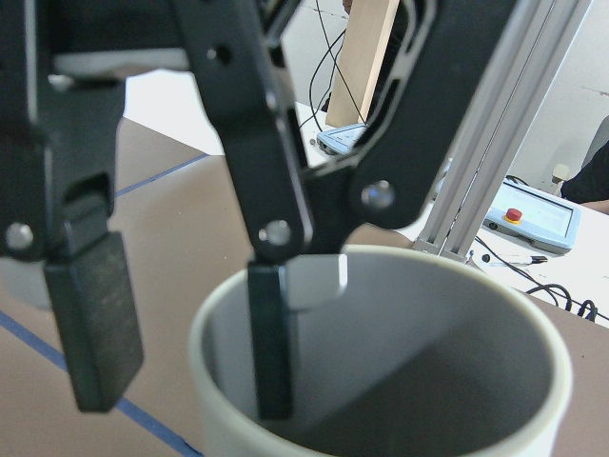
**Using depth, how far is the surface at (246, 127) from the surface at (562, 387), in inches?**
3.5 inches

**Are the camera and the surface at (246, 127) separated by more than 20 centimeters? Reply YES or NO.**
NO

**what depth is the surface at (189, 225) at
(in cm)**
55.5 centimeters

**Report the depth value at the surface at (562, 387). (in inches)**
3.8 inches

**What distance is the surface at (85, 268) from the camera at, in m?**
0.096 meters

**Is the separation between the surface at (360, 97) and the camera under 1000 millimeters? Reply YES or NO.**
NO

